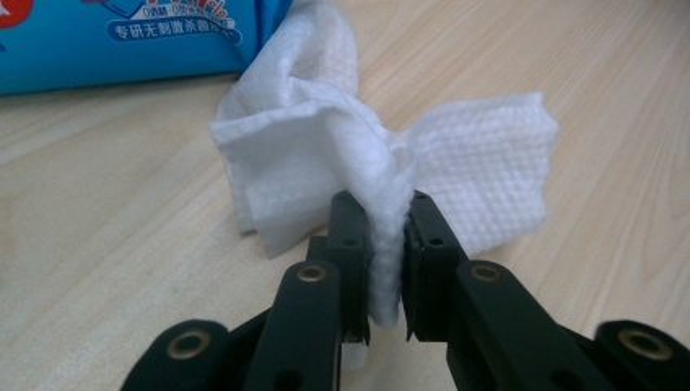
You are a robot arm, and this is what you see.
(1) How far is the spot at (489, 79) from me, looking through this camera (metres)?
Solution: Approximately 0.173 metres.
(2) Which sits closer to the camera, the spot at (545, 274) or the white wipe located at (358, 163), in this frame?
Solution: Looks like the white wipe located at (358, 163).
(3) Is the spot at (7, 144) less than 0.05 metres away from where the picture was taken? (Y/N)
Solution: N.
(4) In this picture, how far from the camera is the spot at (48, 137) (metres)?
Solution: Roughly 0.114 metres.
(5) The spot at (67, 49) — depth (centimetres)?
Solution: Somewhere near 10.6 centimetres.
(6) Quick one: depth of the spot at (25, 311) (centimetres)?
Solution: The camera is 9.6 centimetres from the spot at (25, 311).
